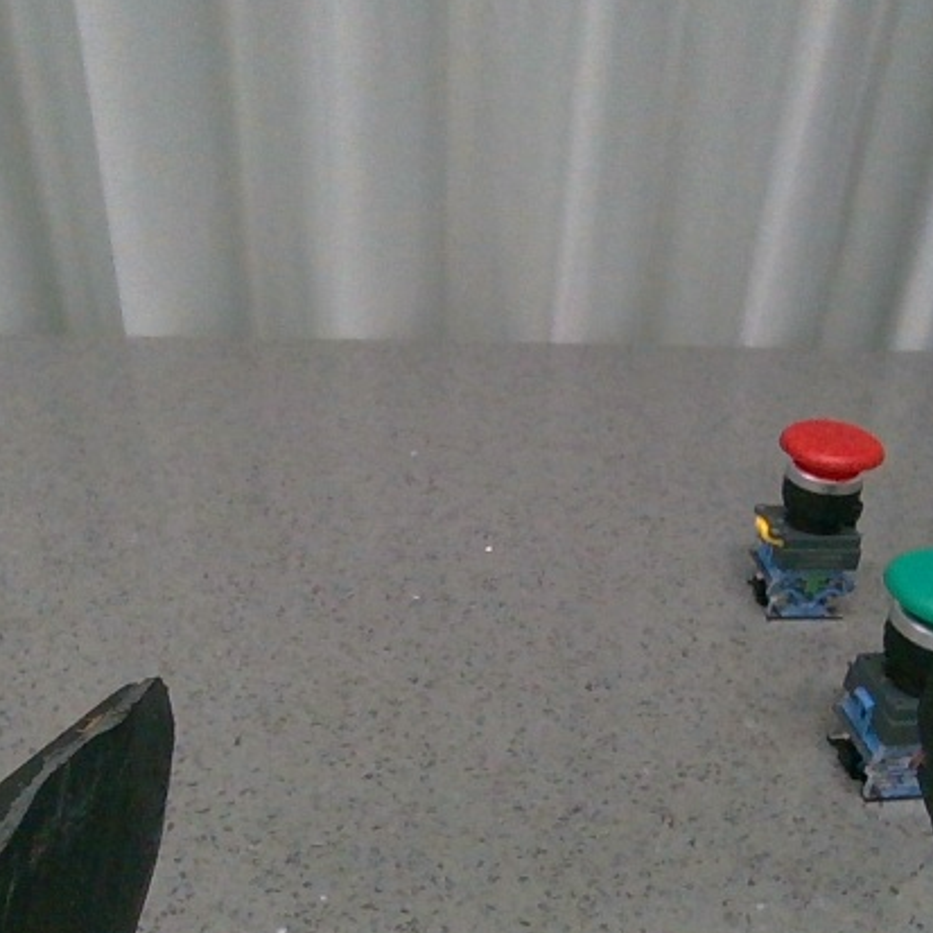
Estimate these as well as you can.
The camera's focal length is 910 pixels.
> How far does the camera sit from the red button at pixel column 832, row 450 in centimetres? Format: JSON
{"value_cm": 33.8}
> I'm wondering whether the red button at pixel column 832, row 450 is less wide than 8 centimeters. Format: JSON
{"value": true}
